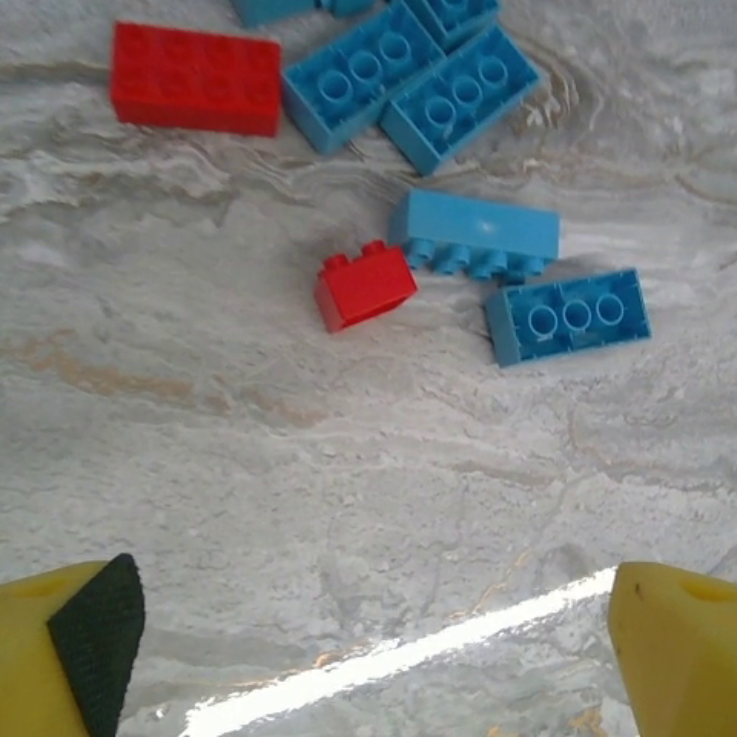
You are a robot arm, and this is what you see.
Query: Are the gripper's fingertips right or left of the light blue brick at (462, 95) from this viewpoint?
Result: left
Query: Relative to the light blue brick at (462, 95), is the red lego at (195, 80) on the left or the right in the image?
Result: left
